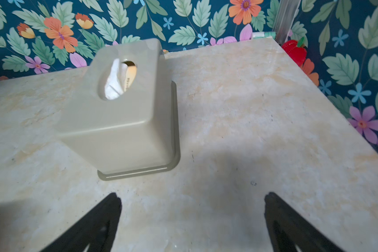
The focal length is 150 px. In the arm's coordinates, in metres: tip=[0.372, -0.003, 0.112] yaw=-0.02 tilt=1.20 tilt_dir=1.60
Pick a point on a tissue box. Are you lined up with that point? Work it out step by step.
Tissue box: pixel (125, 124)
Spot straight below the gripper: (196, 229)
Offset right in the image ~ -0.062 m
Offset up in the image ~ 0.071 m
Image right, in the arm's axes = (cos(yaw), sin(yaw)) = (cos(-0.02), sin(-0.02)) = (1.000, -0.020)
Image up, in the arm's axes = (-sin(yaw), cos(yaw)) = (0.020, 1.000)
Move = offset right * image right + offset up * image up = -0.062 * (1.000, -0.020) + 0.071 * (0.020, 1.000) = (-0.061, 0.072) m
Goal = tip + move = (0.372, -0.003) + (-0.061, 0.072) = (0.311, 0.069) m
Distance to move = sqrt((-0.061)**2 + 0.072**2) = 0.094 m
Lined up (within 0.02 m)? 0.094 >= 0.02, so no
